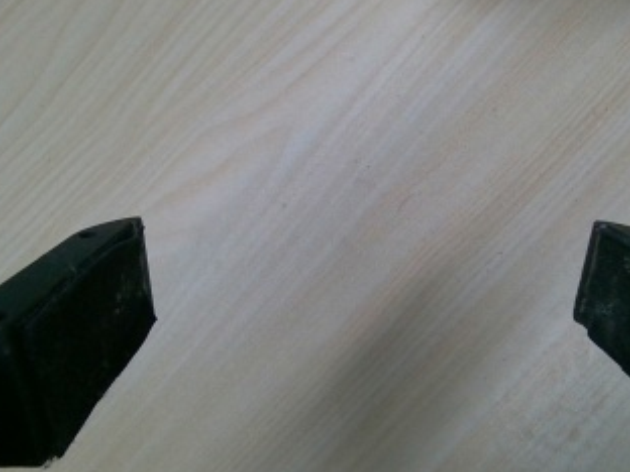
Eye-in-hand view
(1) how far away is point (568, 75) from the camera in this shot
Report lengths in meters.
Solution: 0.168 m
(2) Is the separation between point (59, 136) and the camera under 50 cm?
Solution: yep
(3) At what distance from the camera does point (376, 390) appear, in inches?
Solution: 6.4 in
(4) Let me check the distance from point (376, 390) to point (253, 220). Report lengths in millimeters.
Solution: 83 mm
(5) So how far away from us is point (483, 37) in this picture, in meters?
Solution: 0.179 m
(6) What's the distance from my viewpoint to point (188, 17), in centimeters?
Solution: 21.1 cm
